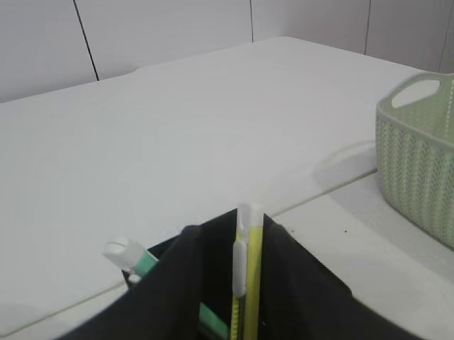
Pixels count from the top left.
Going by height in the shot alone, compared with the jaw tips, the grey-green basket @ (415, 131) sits higher.
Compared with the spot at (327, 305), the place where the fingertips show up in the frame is higher.
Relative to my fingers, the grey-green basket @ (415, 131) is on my right.
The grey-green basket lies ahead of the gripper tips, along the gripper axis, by 5.7 inches.
